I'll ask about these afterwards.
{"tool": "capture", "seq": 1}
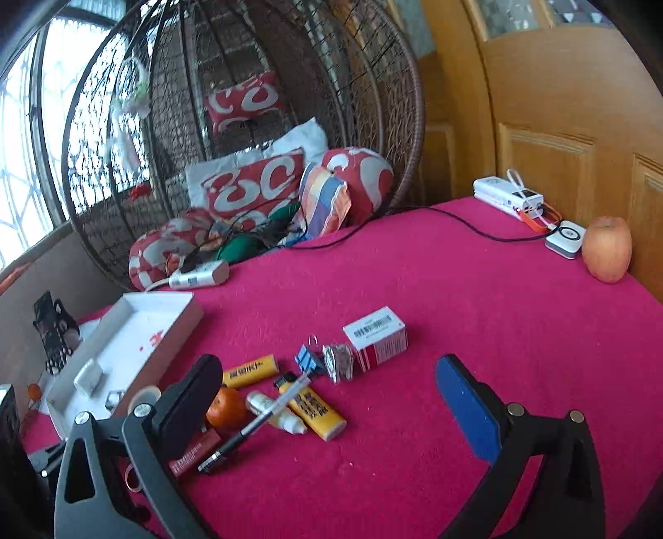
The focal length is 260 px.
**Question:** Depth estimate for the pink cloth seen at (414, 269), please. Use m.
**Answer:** 0.323 m

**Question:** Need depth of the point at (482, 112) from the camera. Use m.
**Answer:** 0.381 m

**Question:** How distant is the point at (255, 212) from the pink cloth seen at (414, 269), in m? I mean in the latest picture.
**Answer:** 0.631 m

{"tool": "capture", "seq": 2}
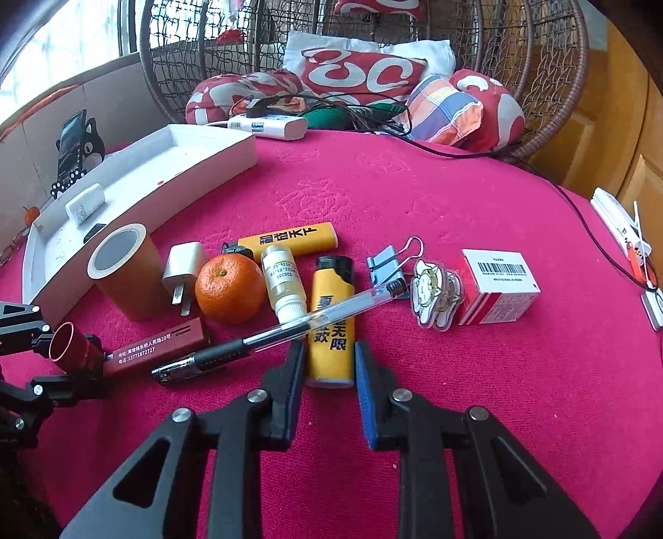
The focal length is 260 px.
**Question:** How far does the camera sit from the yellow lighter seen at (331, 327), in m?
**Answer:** 0.120 m

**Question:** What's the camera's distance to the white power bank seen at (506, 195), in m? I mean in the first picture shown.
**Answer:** 0.363 m

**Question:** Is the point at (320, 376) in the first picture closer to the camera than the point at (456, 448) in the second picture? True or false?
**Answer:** false

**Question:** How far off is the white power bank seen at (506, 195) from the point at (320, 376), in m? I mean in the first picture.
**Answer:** 0.431 m

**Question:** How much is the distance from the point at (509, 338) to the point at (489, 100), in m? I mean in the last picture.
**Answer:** 0.354 m

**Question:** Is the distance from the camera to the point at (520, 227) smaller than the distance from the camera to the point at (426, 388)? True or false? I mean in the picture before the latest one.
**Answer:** false

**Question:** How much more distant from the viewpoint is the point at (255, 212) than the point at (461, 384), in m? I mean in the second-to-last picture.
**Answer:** 0.721 m

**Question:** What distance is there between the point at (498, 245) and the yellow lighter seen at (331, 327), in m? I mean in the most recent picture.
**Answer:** 0.166 m

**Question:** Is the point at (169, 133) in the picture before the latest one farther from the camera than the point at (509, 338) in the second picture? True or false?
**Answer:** true

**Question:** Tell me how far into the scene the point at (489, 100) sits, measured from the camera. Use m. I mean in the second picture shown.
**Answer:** 0.254 m

